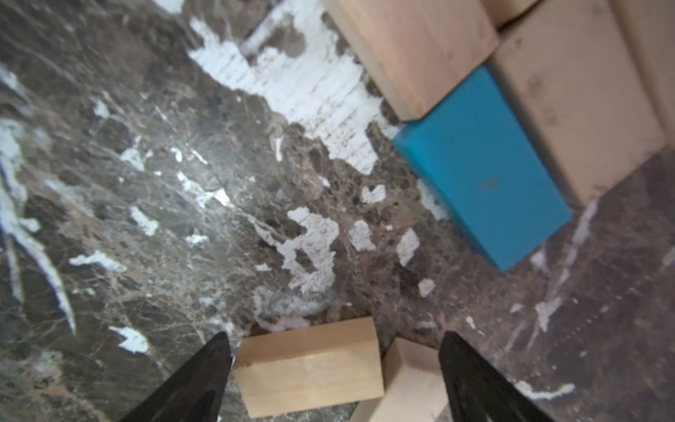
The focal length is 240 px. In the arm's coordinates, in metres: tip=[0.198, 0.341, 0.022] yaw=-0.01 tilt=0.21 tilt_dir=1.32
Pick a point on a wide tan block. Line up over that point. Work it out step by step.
Wide tan block: at (308, 368)
Spot straight below the gripper: (336, 340)
Gap right in the image ≈ -0.012 m
Gap up in the image ≈ -0.010 m
Image right, in the arm's axes = (cos(yaw), sin(yaw)) = (cos(-0.01), sin(-0.01)) = (1.000, -0.010)
Image up, in the arm's axes = (-sin(yaw), cos(yaw)) = (0.010, 1.000)
Move = gap right · image right + gap up · image up = -0.012 · (1.000, -0.010) + (-0.010) · (0.010, 1.000) = (-0.012, -0.010) m
Target = tip + move = (0.198, 0.341) + (-0.012, -0.010) = (0.186, 0.331) m
Distance to move = √((-0.012)² + (-0.010)²) = 0.016 m
Lined up to begin with (within 0.02 m)? 0.016 < 0.02, so yes
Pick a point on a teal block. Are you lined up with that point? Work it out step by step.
Teal block: at (467, 148)
Spot straight below the gripper: (336, 340)
Gap right in the image ≈ 0.040 m
Gap up in the image ≈ 0.072 m
Image right, in the arm's axes = (cos(yaw), sin(yaw)) = (cos(-0.01), sin(-0.01)) = (1.000, -0.010)
Image up, in the arm's axes = (-sin(yaw), cos(yaw)) = (0.010, 1.000)
Move = gap right · image right + gap up · image up = 0.040 · (1.000, -0.010) + 0.072 · (0.010, 1.000) = (0.041, 0.072) m
Target = tip + move = (0.198, 0.341) + (0.041, 0.072) = (0.239, 0.413) m
Distance to move = √(0.041² + 0.072²) = 0.083 m
Lined up (within 0.02 m)? 0.083 ≥ 0.02, so no
